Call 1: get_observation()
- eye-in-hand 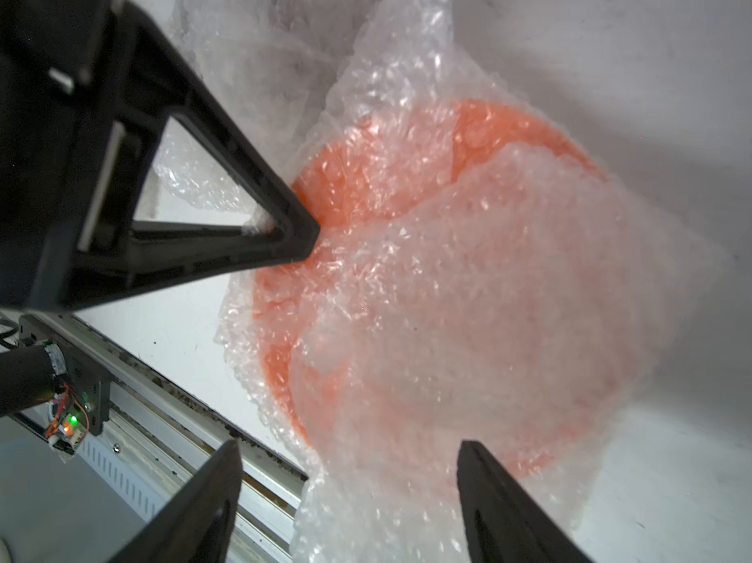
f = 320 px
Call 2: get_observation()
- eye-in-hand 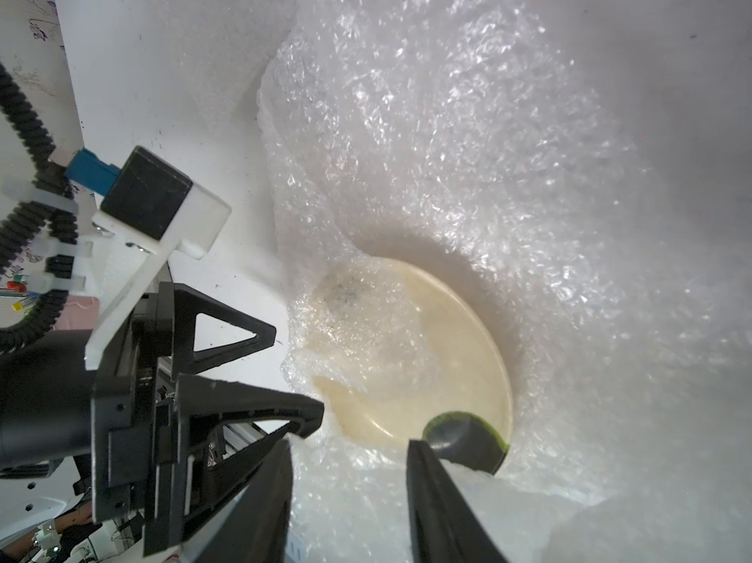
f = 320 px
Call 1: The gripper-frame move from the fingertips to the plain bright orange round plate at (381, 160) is 1.2cm to the right, 7.3cm up and 6.0cm forward.
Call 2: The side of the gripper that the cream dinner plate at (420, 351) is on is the right.
